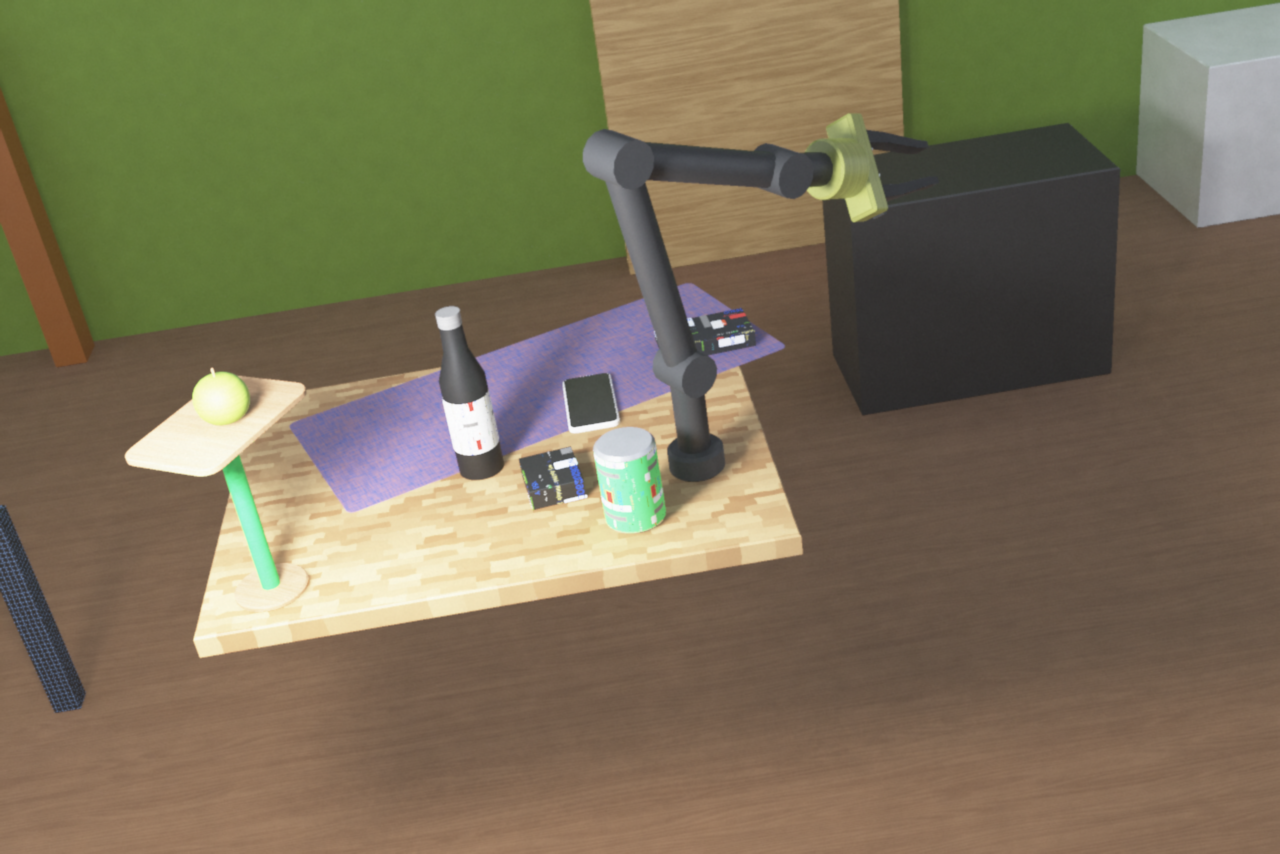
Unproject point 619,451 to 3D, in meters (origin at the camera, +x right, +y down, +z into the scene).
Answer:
(-0.024, 0.029, 1.699)

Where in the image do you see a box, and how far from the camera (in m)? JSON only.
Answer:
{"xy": [552, 478], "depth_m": 1.821}

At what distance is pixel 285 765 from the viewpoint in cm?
284.2

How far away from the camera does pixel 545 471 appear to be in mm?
1837

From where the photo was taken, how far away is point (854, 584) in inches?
121.80

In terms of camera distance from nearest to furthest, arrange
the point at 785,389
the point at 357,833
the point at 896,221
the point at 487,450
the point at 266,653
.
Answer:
the point at 487,450
the point at 357,833
the point at 266,653
the point at 896,221
the point at 785,389

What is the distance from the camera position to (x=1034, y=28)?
174.50 inches

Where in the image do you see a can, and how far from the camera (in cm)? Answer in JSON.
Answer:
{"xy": [630, 480], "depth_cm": 170.0}

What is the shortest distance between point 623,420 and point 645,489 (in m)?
0.276

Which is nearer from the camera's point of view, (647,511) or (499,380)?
(647,511)

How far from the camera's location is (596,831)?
259.0cm

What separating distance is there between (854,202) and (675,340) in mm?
299

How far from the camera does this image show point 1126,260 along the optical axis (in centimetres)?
420.7

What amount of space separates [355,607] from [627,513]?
33.6cm

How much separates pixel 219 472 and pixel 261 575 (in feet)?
7.307

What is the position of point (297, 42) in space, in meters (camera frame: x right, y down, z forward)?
(-1.000, -1.122, 4.242)

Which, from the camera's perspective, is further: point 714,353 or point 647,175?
point 714,353

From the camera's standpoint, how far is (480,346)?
427.2cm

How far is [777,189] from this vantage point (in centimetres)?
171.1
